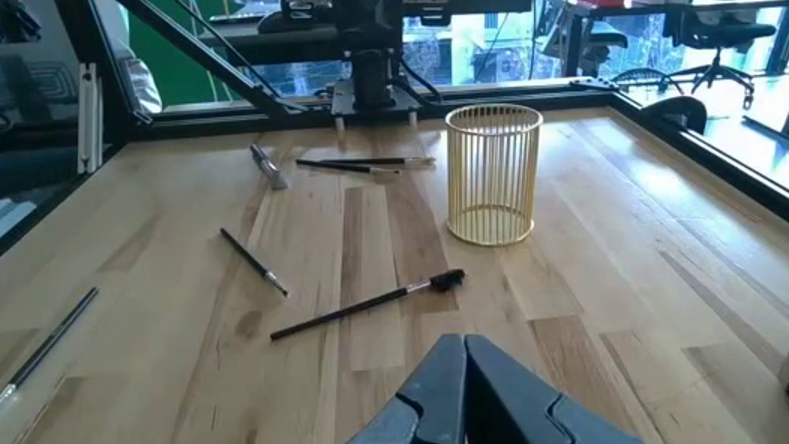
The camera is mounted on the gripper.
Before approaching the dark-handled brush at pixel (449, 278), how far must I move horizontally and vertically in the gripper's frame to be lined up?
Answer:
1.0 cm to the right / 8.1 cm down
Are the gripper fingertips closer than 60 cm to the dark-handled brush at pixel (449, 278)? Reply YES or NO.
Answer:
YES
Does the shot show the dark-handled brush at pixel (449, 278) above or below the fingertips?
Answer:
above
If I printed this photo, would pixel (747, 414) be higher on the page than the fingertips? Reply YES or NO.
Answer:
NO
